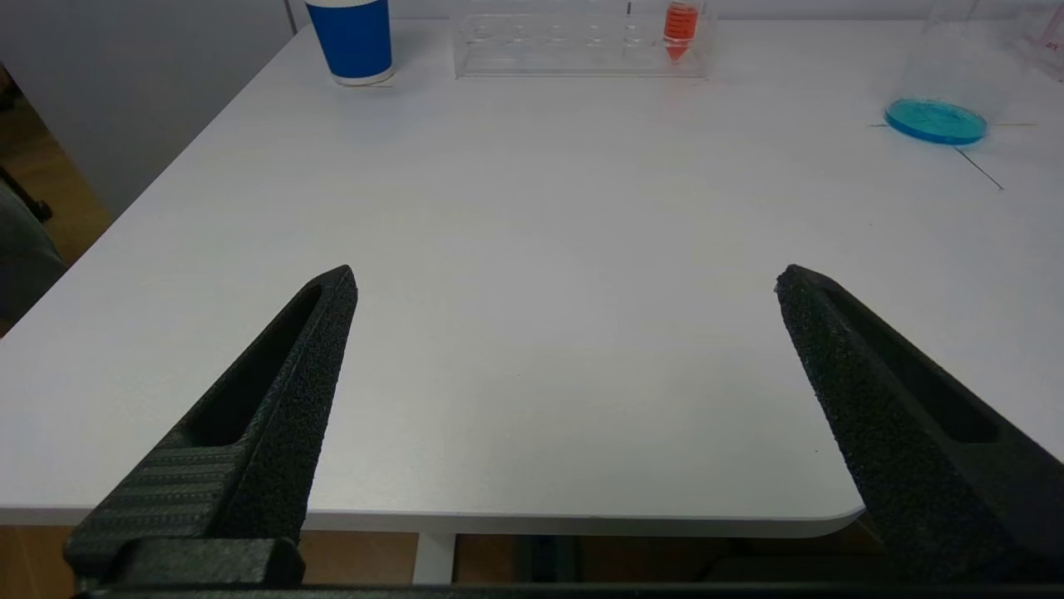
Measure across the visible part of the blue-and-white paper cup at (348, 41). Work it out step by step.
Physical size ≈ 6.1 cm
Edge pixels: (320, 44), (389, 38)
Apparent size = √((389 - 320)² + (44 - 38)²) = 69 px
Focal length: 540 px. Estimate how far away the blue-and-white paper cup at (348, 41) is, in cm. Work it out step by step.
Depth = focal length · physical size / apparent size = 540 · 6.1 / 69 = 47.7 cm
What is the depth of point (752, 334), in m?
0.277
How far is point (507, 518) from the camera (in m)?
0.211
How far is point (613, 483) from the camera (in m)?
0.220
